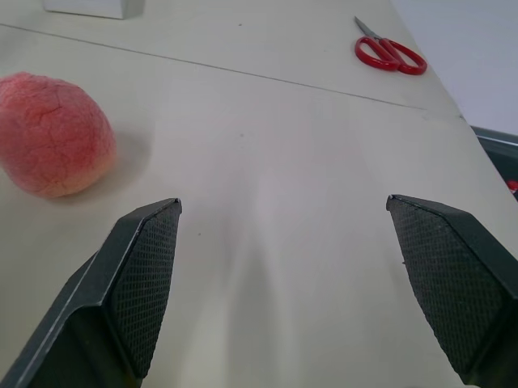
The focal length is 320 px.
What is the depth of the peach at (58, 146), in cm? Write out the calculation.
Actual size ≈ 6.1 cm
Edge pixels: (58, 79), (58, 196)
Apparent size = 196 − 79 = 117 px
Depth = focal length × actual size / apparent size = 320 × 6.1 / 117 = 16.7 cm
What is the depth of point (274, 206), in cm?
19.3
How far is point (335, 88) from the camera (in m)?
0.302
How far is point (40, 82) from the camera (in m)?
0.156
